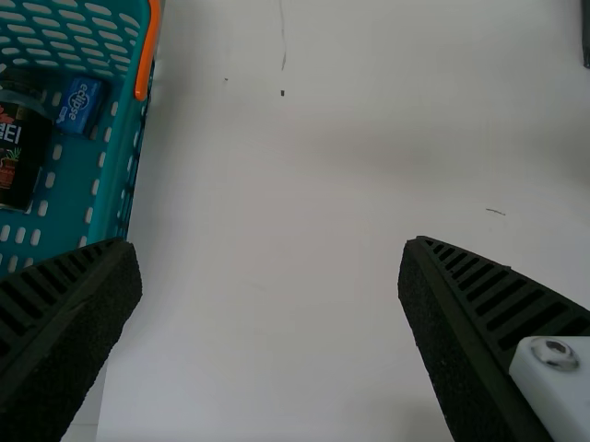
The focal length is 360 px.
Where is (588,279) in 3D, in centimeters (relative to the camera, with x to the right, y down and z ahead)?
(31.8, 7.0, 38.6)

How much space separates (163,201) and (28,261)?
231 millimetres

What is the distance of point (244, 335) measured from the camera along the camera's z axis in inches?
12.97

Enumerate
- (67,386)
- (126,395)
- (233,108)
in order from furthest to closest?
(233,108)
(126,395)
(67,386)

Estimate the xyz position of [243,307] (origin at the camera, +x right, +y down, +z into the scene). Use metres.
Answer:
(-0.048, 0.085, 0.333)

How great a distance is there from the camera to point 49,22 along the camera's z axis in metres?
0.38

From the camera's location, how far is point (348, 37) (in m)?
0.39

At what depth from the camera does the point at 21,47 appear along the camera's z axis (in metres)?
0.42

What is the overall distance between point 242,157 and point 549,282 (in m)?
0.35

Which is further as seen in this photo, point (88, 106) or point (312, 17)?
point (88, 106)

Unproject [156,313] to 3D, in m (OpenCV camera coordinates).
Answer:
(-0.125, 0.089, 0.322)

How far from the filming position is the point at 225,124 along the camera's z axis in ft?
1.18

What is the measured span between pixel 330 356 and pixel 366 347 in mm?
36

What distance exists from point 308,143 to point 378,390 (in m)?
0.25

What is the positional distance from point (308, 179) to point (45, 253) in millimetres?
337

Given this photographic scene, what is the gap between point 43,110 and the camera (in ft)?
1.39

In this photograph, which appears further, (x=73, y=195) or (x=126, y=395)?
(x=73, y=195)

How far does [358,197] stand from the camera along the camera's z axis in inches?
14.37

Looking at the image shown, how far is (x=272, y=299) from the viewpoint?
338 millimetres

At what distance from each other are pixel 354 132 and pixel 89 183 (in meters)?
0.33

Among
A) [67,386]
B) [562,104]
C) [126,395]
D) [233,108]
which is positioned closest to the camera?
[67,386]

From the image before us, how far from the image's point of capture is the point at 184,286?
1.080 ft

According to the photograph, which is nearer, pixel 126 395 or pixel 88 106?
pixel 126 395
